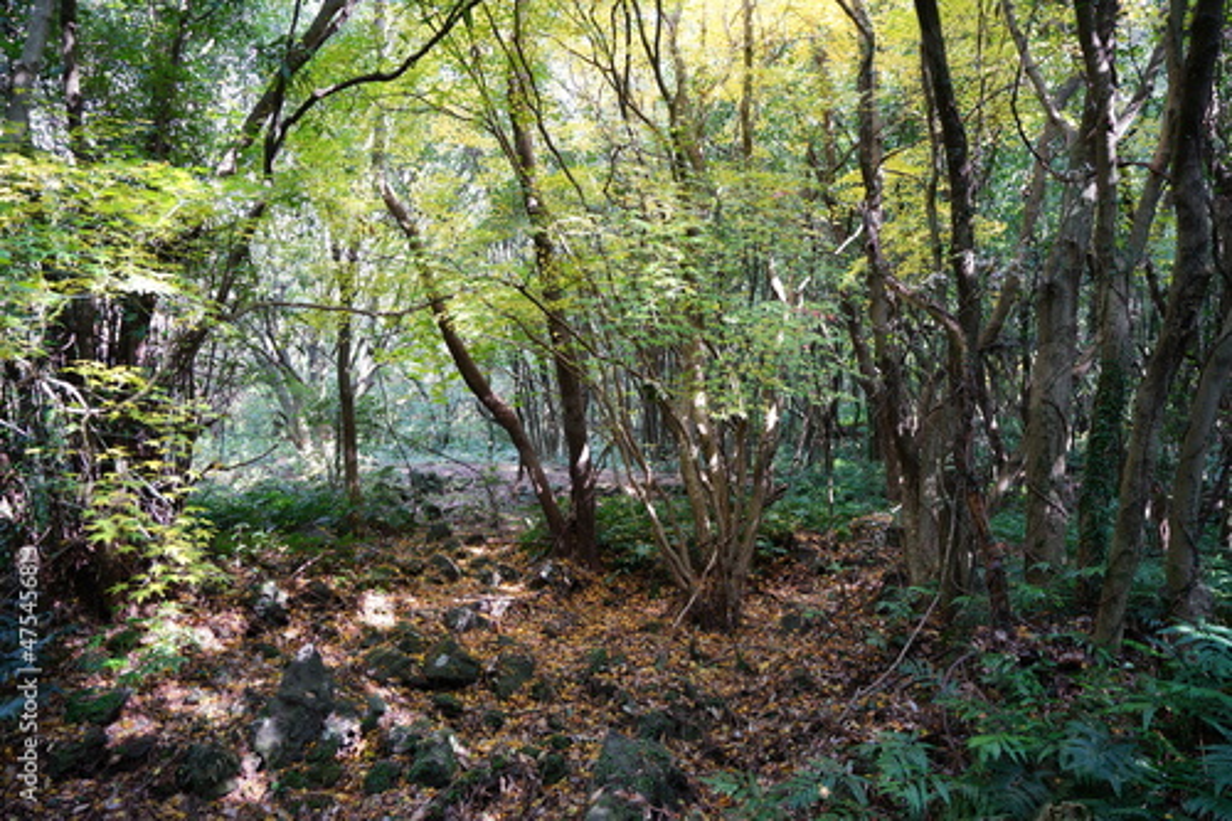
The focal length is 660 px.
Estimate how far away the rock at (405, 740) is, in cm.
427.7
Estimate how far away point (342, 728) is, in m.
4.322
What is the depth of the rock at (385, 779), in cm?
396.6
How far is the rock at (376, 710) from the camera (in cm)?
457.0
